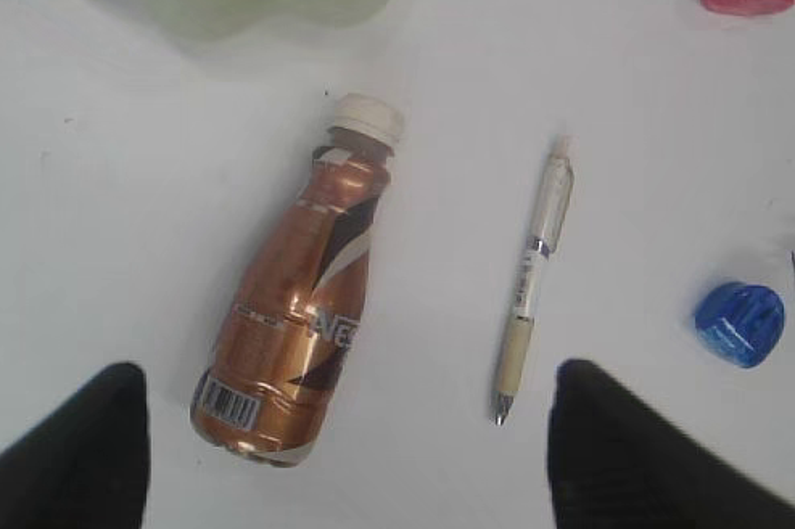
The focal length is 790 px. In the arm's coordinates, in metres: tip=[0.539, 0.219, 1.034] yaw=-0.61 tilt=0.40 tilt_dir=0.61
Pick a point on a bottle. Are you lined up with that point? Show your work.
Bottle: pixel (261, 397)
Where the gripper would land: (268, 287)
Gap right in the picture ~ -0.002 m
Gap up in the picture ~ -0.046 m
Picture right, in the arm's axes = (cos(yaw), sin(yaw)) = (cos(-0.61), sin(-0.61)) = (0.820, -0.573)
Picture up, in the arm's axes = (-sin(yaw), cos(yaw)) = (0.573, 0.820)
Move = gap right * picture right + gap up * picture up = -0.002 * (0.820, -0.573) + (-0.046) * (0.573, 0.820) = (-0.028, -0.037) m
Target = tip + move = (0.539, 0.219) + (-0.028, -0.037) = (0.511, 0.182) m
Length of the move = sqrt((-0.028)**2 + (-0.037)**2) = 0.046 m
Lined up (within 0.02 m)? 0.046 >= 0.02, so no
